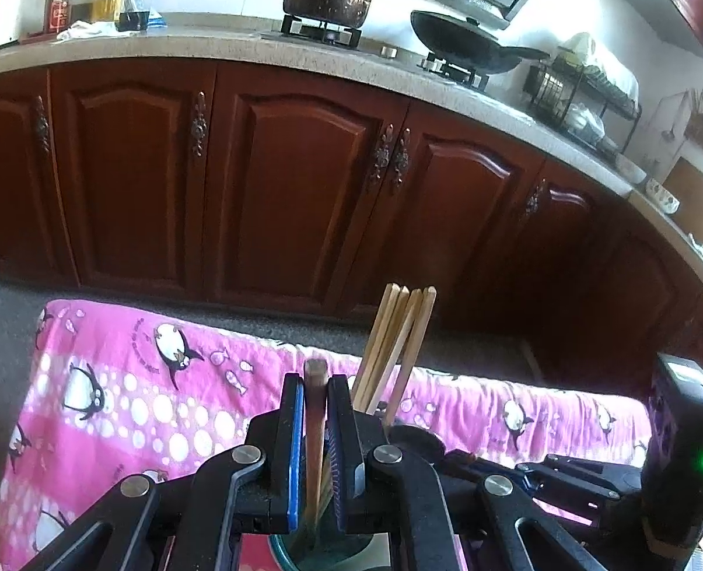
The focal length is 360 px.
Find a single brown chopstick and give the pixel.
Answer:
[316,433]

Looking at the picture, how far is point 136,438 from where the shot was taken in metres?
0.257

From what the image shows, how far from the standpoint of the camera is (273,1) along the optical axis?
886 millimetres

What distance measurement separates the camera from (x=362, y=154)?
75.6cm

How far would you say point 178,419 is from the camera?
11.15 inches

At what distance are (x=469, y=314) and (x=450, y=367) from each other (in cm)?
19.0

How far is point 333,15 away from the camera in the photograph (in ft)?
2.226

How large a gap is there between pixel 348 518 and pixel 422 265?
957mm

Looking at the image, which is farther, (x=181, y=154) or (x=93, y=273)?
(x=93, y=273)

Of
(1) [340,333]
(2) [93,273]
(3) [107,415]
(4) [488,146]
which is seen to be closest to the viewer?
(3) [107,415]

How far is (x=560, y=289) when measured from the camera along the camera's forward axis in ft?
3.736

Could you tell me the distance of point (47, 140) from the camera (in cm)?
56.1

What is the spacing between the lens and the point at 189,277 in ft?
3.021

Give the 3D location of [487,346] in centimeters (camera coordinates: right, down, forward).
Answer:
(51.9, 22.3, 128.5)

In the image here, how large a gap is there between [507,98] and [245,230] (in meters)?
1.149

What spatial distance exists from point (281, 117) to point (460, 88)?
0.409 metres

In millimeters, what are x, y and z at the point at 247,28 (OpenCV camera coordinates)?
(-280, -759, 826)

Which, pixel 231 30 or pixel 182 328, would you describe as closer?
pixel 182 328
